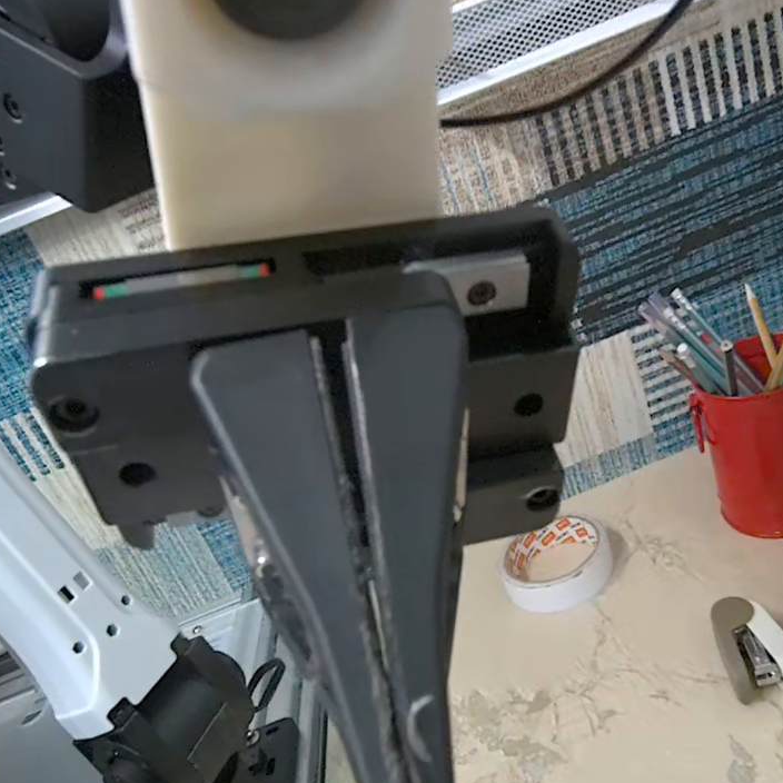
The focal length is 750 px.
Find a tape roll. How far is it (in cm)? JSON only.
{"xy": [561, 566], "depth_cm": 59.2}
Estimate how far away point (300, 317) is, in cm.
13.5
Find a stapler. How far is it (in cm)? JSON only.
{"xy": [762, 648], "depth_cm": 45.5}
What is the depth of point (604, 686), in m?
0.506
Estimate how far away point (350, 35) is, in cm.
9.7
